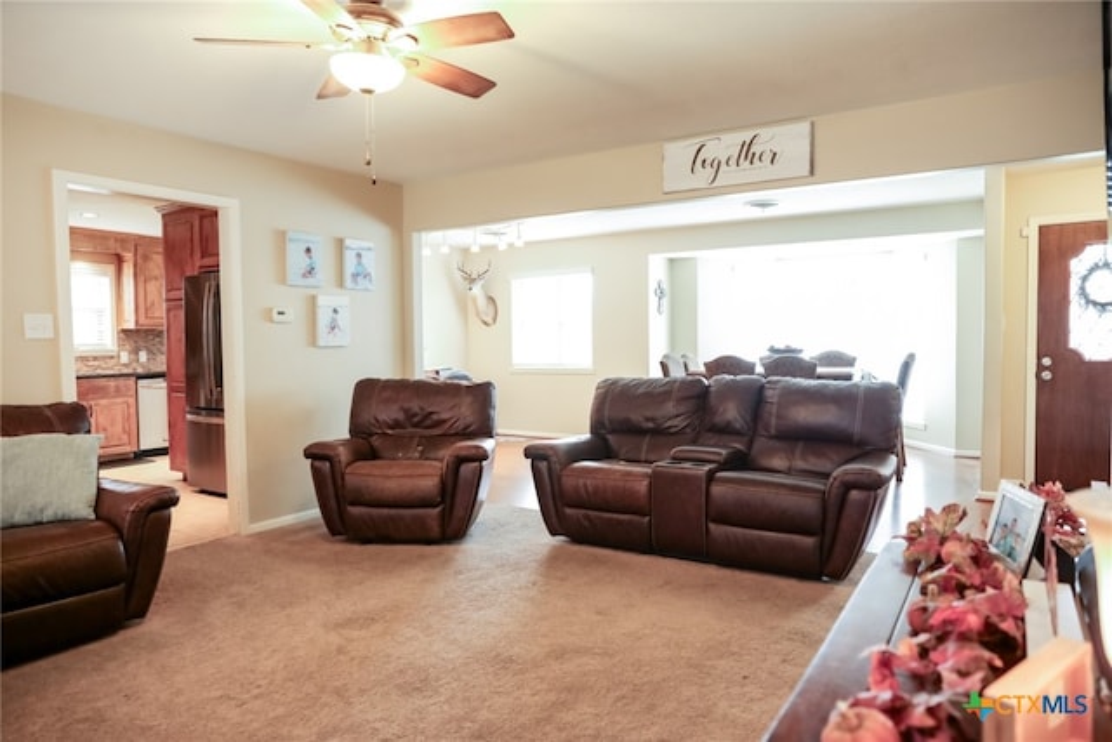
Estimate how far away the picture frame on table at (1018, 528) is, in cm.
171.2
